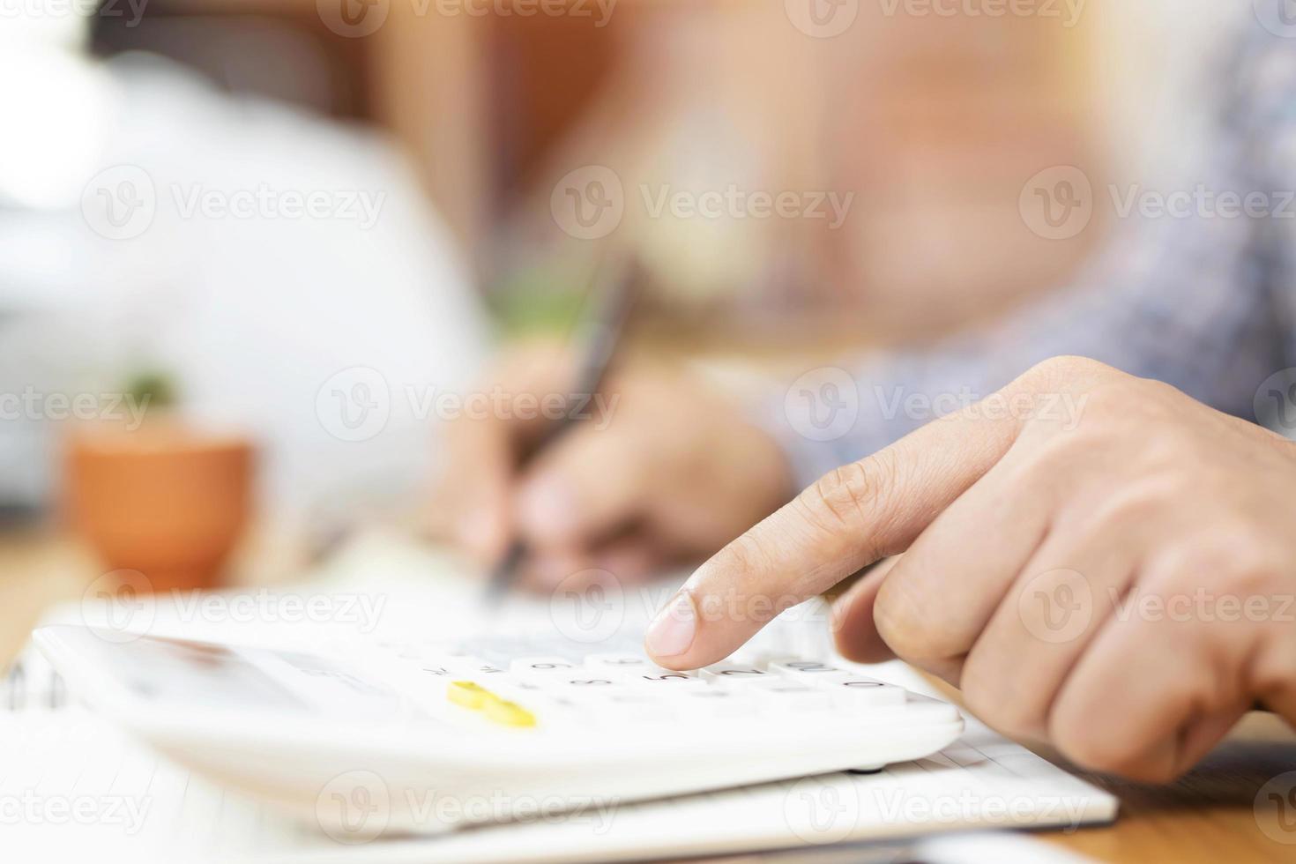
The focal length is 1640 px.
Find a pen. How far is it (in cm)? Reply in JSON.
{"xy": [587, 383], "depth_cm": 53.4}
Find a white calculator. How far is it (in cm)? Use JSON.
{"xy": [487, 723], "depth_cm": 29.9}
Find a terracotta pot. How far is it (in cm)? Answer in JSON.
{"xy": [160, 499], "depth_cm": 50.5}
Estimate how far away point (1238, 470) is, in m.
0.308
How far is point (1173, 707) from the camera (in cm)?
29.5
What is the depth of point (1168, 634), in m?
0.294
